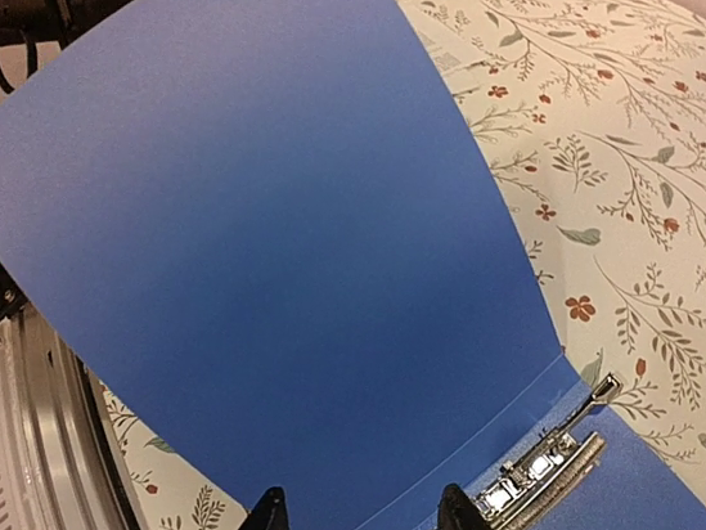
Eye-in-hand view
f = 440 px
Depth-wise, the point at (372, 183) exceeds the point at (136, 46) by 3.5 cm.
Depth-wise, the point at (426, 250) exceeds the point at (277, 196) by 2.4 cm.
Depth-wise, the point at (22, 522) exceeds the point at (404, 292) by 6.2 cm.
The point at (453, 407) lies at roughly 18.2 cm from the camera.
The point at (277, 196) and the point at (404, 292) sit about 5.8 cm from each other.
